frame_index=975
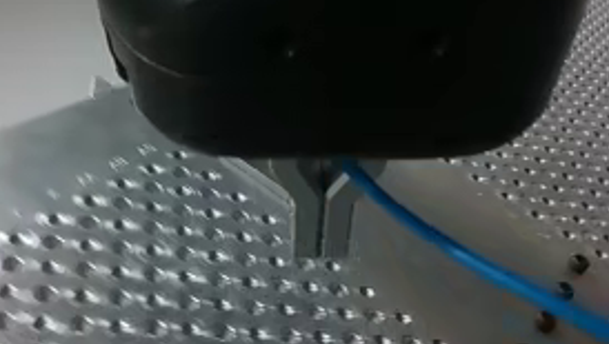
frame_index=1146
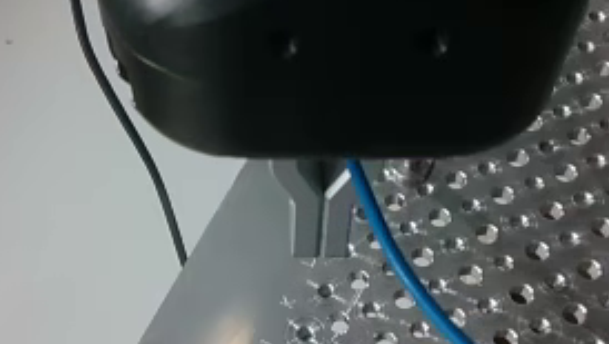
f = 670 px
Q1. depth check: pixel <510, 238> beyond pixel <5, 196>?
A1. Nope

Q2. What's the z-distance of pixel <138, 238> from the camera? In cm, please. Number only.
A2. 107

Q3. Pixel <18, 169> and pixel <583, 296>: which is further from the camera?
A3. pixel <18, 169>

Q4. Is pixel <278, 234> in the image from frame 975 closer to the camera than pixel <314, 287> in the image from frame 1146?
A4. Nope

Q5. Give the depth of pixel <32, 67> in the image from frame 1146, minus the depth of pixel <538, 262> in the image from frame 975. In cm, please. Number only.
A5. 91

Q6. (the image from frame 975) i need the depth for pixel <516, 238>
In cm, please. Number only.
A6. 38

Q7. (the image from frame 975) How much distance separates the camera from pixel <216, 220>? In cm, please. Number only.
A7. 32

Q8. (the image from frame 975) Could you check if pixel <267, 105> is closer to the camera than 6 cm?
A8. Nope

